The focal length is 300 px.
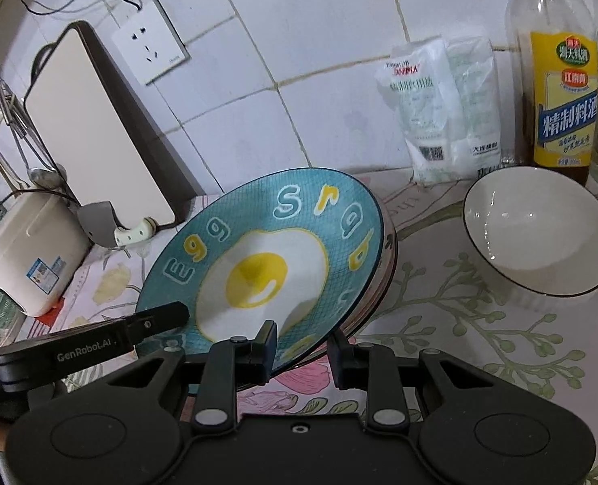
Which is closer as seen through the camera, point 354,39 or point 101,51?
point 354,39

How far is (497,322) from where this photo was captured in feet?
0.564

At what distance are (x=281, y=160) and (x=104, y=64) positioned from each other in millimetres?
293

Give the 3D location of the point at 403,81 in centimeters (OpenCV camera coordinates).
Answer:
(9.2, -14.5, 22.9)

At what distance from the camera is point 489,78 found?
0.666 feet

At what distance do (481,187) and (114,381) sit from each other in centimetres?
23.6

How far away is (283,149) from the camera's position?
1.202 ft

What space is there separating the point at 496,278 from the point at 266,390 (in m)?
0.177

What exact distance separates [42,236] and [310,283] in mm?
583

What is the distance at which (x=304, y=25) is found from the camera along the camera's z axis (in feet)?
0.790

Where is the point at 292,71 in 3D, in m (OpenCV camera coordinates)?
(-0.007, -0.183, 0.285)

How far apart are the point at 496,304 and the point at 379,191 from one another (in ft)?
0.571

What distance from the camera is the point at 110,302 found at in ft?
1.251

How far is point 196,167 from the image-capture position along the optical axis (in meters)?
0.425

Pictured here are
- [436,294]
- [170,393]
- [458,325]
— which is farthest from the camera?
[436,294]

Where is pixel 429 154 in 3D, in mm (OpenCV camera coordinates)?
(122, -85, 258)

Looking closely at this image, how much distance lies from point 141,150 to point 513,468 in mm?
455

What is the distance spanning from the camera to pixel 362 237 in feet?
0.542

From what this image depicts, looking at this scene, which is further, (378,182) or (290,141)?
(290,141)

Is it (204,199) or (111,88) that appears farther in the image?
(204,199)

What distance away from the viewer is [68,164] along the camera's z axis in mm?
426

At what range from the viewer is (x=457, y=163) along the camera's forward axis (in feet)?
0.815

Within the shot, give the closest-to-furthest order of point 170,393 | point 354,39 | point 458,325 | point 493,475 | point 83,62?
point 493,475 < point 170,393 < point 458,325 < point 354,39 < point 83,62
